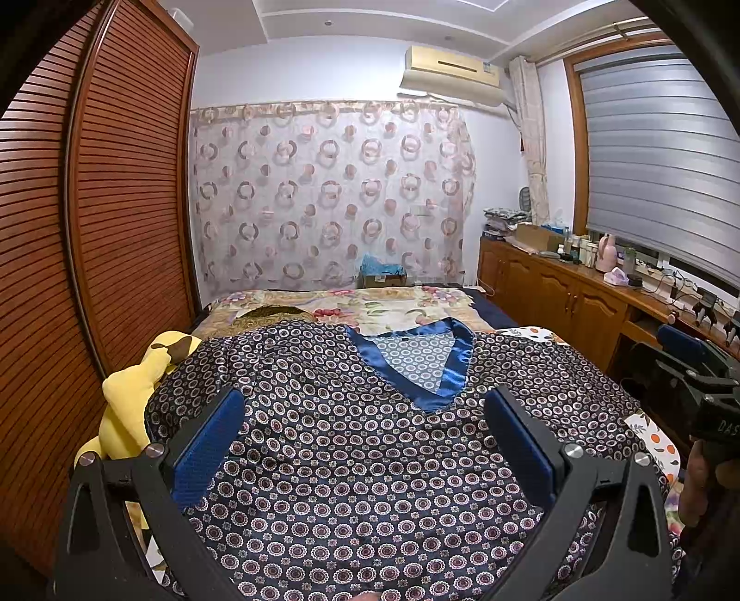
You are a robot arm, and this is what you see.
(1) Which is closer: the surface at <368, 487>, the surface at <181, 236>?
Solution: The surface at <368, 487>
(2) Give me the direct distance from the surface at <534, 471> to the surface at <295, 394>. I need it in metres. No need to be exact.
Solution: 0.31 metres
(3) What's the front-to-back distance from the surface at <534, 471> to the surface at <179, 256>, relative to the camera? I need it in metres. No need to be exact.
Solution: 1.02 metres
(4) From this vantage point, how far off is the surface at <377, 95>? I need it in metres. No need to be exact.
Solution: 1.77 metres
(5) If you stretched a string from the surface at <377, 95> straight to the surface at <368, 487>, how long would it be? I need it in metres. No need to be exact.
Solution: 2.39 metres
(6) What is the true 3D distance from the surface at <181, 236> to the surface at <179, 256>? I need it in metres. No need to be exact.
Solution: 0.09 metres
